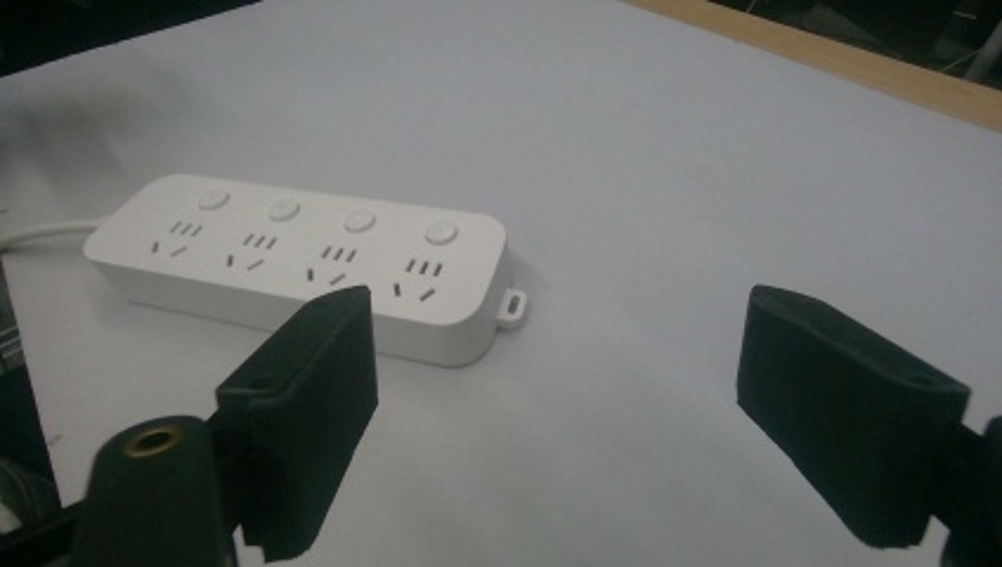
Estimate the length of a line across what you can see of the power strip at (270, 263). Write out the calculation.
Actual size ≈ 21.7 cm
Edge pixels: (89, 239), (524, 298)
Size in pixels = √((524 - 89)² + (298 - 239)²) = 439 px
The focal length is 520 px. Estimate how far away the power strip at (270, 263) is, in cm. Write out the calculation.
Distance from the camera = focal length × actual size / size in pixels = 520 × 21.7 / 439 = 25.7 cm
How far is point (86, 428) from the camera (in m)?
0.22
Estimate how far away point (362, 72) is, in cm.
41.7
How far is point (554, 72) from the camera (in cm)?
40.2
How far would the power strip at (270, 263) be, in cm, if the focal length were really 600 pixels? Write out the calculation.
Distance from the camera = focal length × actual size / size in pixels = 600 × 21.7 / 439 = 29.7 cm
